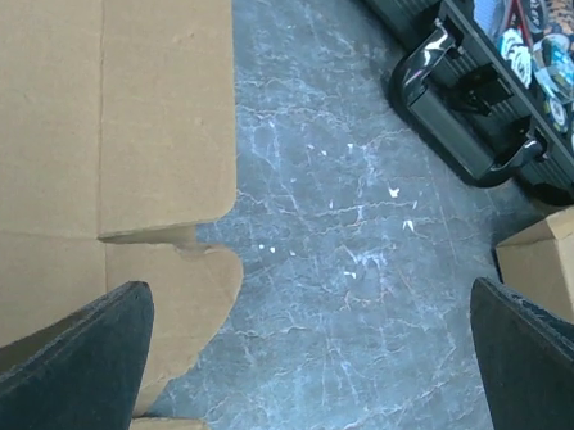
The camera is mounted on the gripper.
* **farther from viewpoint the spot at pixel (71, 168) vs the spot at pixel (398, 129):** The spot at pixel (398, 129).
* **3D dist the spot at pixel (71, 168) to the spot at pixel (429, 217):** 26cm.
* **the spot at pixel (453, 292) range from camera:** 39cm.
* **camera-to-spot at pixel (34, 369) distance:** 9cm.
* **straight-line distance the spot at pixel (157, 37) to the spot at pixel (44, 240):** 10cm.
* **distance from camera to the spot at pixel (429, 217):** 39cm.
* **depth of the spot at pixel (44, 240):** 20cm.
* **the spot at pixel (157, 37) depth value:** 24cm.
